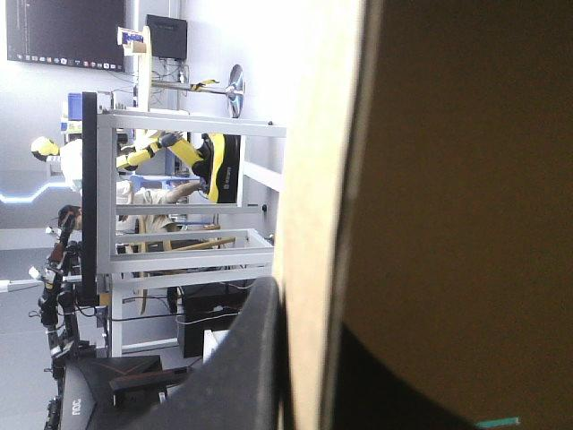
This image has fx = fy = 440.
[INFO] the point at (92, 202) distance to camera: 1.77 meters.
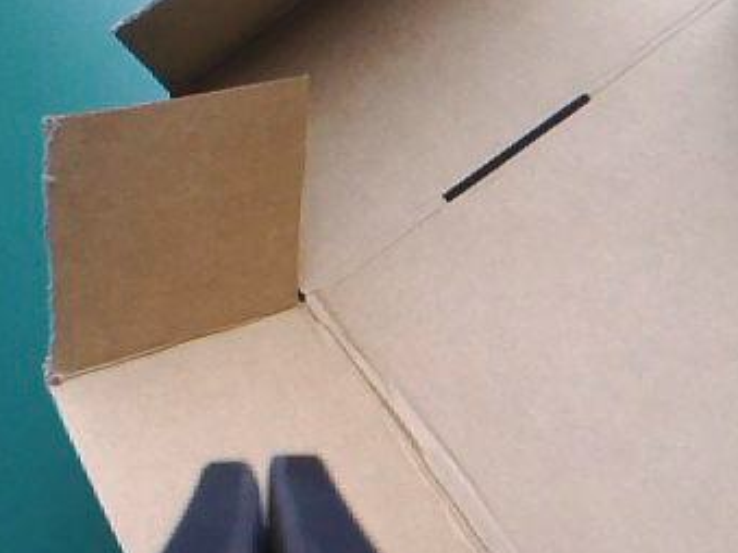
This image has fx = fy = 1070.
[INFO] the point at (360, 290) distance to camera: 0.38 meters.
